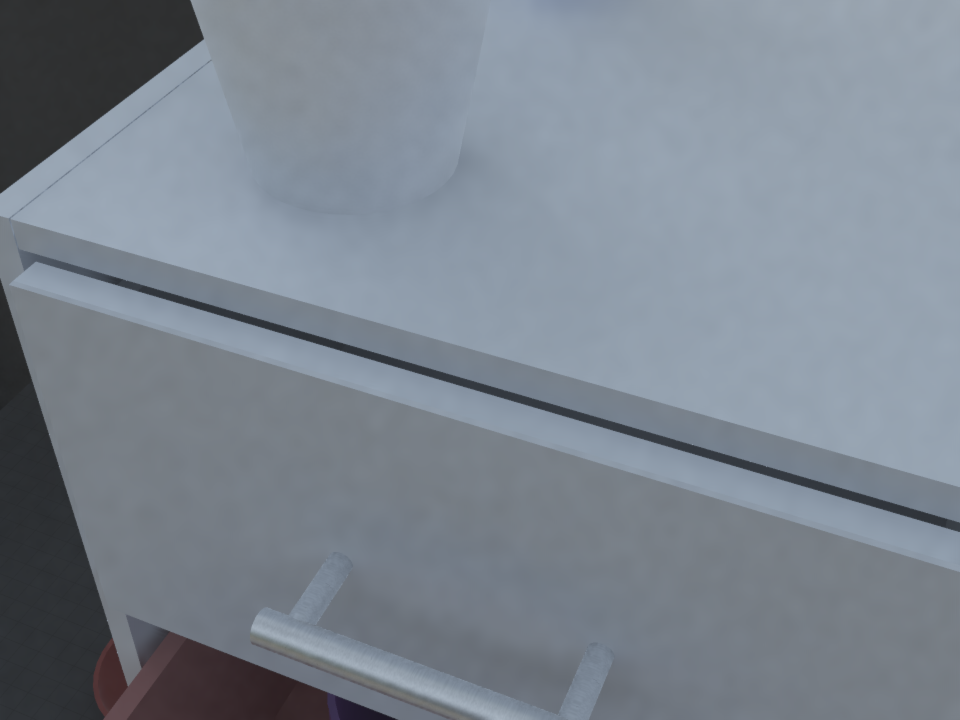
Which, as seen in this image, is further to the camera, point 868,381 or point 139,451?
point 139,451

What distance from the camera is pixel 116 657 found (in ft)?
2.602

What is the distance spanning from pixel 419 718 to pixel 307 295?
6.27 inches

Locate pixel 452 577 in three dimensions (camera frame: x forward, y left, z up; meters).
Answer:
(0.349, 0.008, -0.062)

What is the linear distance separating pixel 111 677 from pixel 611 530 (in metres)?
0.570

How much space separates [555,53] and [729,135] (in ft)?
0.249

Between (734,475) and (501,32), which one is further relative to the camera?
(501,32)

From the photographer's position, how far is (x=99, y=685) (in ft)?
2.518

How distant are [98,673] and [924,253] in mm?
607

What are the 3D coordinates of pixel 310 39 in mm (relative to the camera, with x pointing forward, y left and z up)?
(306, 42, 80)

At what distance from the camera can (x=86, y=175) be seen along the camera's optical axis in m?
0.368

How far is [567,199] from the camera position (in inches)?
14.14

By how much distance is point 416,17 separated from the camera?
12.11 inches

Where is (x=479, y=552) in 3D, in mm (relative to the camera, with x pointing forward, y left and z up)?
(337, 0, -53)

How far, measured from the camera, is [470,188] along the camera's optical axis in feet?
1.192

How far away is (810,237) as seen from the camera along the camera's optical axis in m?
0.345

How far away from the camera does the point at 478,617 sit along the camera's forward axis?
356 mm

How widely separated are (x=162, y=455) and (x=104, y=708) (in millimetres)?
444

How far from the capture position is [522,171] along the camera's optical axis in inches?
14.59

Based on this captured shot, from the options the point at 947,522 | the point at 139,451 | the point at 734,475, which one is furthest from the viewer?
the point at 947,522

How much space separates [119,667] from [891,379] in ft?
2.060

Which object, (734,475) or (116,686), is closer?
(734,475)

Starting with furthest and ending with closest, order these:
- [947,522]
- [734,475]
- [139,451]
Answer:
1. [947,522]
2. [139,451]
3. [734,475]
